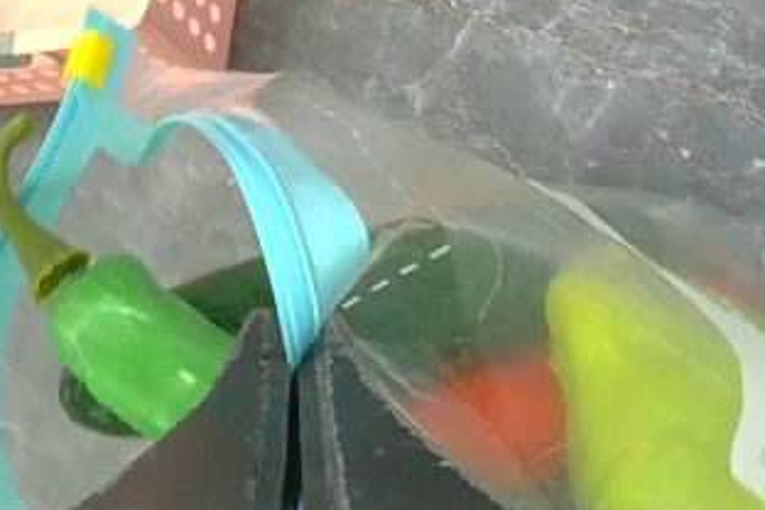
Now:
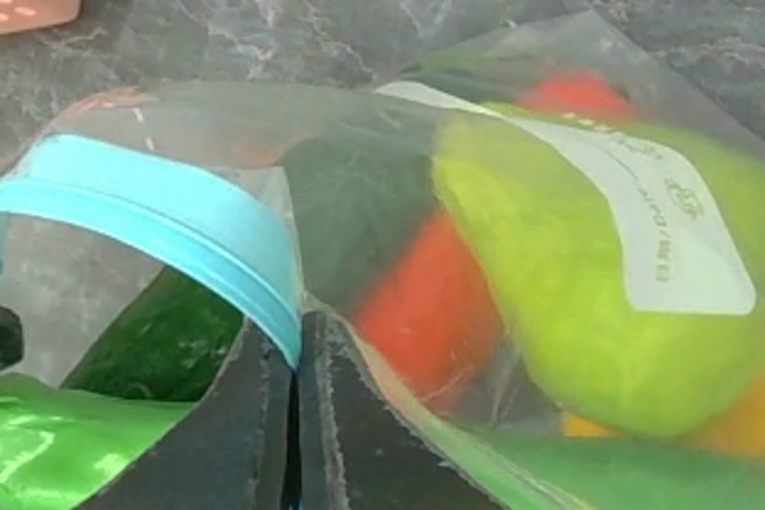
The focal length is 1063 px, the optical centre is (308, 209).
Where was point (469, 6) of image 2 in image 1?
[621, 114]
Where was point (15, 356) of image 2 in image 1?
hidden
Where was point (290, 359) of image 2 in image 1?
on the gripper
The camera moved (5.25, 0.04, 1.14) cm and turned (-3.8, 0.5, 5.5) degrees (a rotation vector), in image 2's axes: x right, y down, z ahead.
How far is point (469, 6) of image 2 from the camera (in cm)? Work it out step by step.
Match in image 1: (621, 114)
Lens distortion: small
Without the rotation = (621, 114) rotated by (3.8, -0.5, -5.5) degrees = (600, 13)
Disparity in x = 600 - 469 = 131 px
Pixels from centre = 600 - 308 = 292 px
Depth = (focal length * move right - pixels from centre * move ahead) / disparity = (1063 * 5.25 - 292 * 1.14) / 131 = (5580.75 - 332.88) / 131 = 5247.87 / 131 = 40.1 cm
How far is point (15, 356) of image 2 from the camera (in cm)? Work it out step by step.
Match in image 1: hidden, so can't triangulate
Estimated depth: about 23.3 cm
